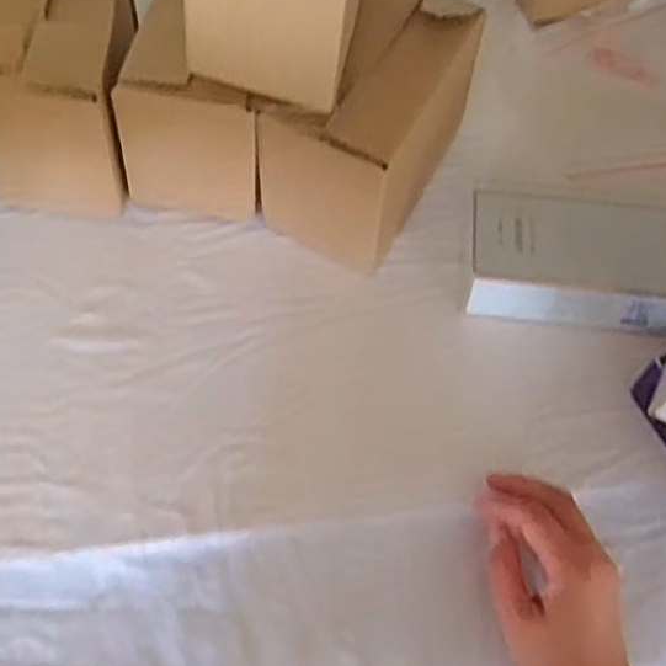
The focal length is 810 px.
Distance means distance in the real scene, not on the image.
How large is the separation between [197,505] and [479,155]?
0.383 m

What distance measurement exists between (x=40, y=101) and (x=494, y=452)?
0.377m

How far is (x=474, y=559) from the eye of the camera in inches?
19.38

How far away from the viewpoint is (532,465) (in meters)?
0.526

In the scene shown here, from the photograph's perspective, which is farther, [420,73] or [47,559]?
[420,73]

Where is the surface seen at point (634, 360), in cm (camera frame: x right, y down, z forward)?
(20.9, 1.9, 56.8)

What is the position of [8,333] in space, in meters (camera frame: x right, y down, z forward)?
(-0.227, 0.000, 0.561)

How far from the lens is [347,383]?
0.555 metres

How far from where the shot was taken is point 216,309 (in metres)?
0.581

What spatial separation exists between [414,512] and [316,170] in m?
0.232

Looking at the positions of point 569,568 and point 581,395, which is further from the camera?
point 581,395

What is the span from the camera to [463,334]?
57.8 cm

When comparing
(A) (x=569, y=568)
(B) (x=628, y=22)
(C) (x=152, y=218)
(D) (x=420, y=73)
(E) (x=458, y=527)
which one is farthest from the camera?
(B) (x=628, y=22)

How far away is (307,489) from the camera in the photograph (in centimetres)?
51.7

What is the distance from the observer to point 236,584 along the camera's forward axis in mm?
484

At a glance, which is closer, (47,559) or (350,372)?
(47,559)

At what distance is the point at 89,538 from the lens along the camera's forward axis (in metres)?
0.493

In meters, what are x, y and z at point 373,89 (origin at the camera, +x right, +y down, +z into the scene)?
(0.027, -0.163, 0.540)

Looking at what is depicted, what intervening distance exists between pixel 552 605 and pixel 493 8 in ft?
1.886

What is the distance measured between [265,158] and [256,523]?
24.8cm

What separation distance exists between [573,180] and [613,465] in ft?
0.785

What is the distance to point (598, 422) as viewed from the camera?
545 mm

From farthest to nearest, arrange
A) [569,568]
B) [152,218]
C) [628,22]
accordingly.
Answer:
1. [628,22]
2. [152,218]
3. [569,568]
